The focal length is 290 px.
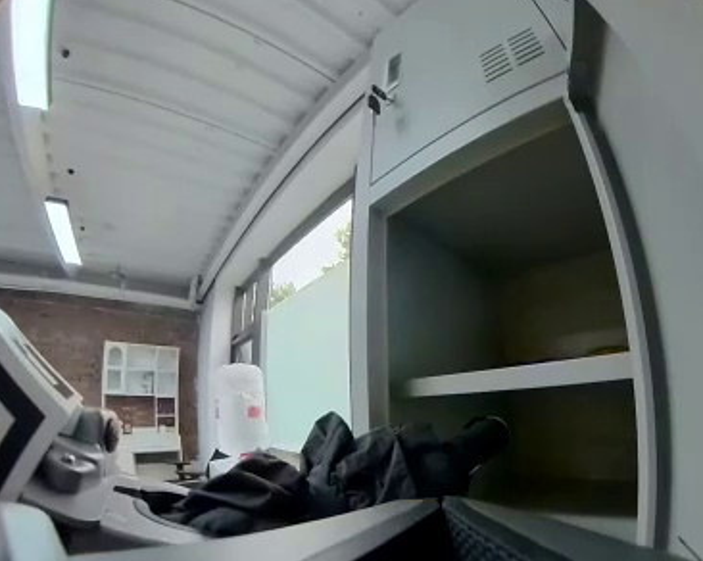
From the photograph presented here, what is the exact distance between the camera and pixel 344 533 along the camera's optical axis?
6.6 centimetres

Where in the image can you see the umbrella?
[340, 456]

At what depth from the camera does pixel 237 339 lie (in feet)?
10.298

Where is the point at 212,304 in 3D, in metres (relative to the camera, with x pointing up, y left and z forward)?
(-0.221, 1.593, 3.388)

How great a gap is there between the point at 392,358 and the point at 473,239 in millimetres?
224

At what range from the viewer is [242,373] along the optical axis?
139.4 centimetres

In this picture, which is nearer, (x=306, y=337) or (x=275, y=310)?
(x=306, y=337)

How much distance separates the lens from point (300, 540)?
6.2 cm

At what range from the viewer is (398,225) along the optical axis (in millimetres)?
372

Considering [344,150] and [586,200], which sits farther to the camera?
[344,150]

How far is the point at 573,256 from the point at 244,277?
10.829 feet

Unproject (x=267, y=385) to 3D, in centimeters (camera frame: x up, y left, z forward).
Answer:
(-85.3, 74.2, 243.5)

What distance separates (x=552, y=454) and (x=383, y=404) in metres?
0.395

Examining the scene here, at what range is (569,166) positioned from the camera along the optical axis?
0.794 feet

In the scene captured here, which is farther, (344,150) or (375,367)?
(344,150)

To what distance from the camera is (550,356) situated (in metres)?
0.464

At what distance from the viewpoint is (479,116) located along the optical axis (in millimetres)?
249

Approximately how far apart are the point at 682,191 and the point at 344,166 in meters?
1.959
